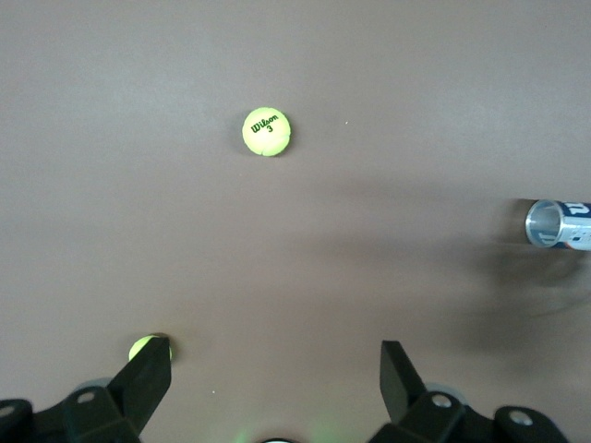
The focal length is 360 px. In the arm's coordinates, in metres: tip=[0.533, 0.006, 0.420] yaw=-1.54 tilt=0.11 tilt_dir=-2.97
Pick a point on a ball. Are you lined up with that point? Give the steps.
Ball: at (265, 129)
Going straight down, the gripper lands at: (287, 213)
Gap right in the image ≈ -0.027 m
Gap up in the image ≈ 0.128 m
Image right, in the arm's axes = (cos(yaw), sin(yaw)) = (cos(-1.54), sin(-1.54)) = (0.031, -1.000)
Image up, in the arm's axes = (-sin(yaw), cos(yaw)) = (1.000, 0.031)
Move = gap right × image right + gap up × image up = -0.027 × (0.031, -1.000) + 0.128 × (1.000, 0.031) = (0.127, 0.031) m
Target = tip + move = (0.533, 0.006) + (0.127, 0.031) = (0.660, 0.037) m
Length of the move = √(0.127² + 0.031²) = 0.131 m
Lined up (within 0.02 m)? 0.131 ≥ 0.02, so no
